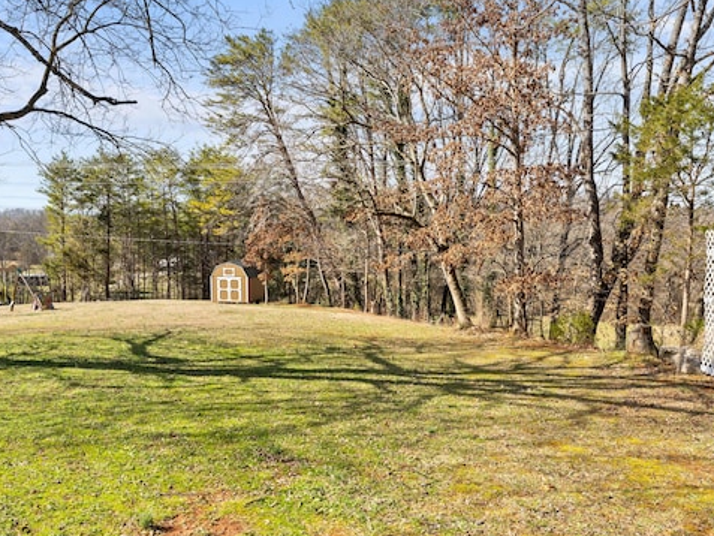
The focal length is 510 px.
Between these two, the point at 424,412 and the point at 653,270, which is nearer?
the point at 424,412

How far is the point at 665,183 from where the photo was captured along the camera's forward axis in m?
7.38

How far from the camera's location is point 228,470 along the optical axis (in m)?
3.14

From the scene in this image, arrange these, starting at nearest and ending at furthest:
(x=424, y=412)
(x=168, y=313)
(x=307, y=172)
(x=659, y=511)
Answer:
(x=659, y=511) < (x=424, y=412) < (x=168, y=313) < (x=307, y=172)

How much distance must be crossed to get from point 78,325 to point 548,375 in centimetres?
817

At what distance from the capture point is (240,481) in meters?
3.00

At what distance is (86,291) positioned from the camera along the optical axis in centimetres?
2426

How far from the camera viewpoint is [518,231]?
939 centimetres

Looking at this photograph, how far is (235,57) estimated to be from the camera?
14891 mm

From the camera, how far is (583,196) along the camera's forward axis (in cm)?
1153

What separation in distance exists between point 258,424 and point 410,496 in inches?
63.2

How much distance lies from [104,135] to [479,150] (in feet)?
28.9

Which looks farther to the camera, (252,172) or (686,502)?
(252,172)

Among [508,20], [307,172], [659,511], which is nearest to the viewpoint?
[659,511]

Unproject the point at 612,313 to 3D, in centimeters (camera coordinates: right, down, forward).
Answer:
(454, 80, 934)

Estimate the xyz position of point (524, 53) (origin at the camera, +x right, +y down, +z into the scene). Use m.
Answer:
(2.89, -3.73, 8.85)

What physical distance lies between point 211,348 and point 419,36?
703 cm

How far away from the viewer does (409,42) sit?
33.4 feet

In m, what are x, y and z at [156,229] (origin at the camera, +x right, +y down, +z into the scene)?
(-10.12, -1.93, 24.94)

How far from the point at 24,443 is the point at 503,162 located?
438 inches

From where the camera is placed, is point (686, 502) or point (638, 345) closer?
point (686, 502)

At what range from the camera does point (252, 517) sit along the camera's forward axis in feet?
8.50

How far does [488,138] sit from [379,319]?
19.1 feet
